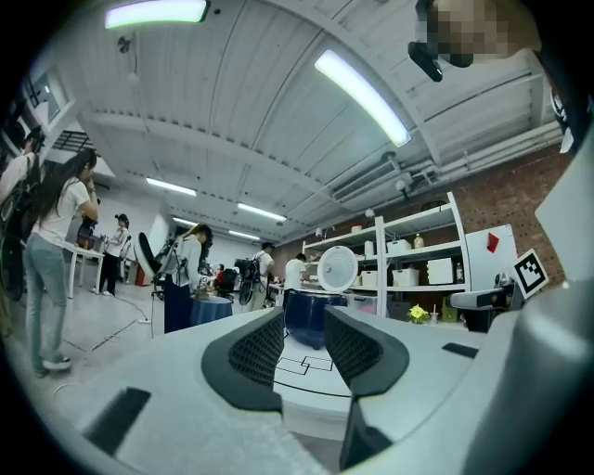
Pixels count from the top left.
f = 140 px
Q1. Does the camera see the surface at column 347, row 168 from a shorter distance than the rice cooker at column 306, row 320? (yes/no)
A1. No.

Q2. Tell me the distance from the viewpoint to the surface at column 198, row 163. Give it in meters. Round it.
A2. 2.16 m.

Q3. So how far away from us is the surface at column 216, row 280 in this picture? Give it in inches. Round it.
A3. 161 in.

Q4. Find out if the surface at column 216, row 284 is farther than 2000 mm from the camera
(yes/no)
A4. Yes.

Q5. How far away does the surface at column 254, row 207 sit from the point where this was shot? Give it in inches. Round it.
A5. 120 in.

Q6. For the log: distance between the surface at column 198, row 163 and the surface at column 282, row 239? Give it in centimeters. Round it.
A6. 416 cm.

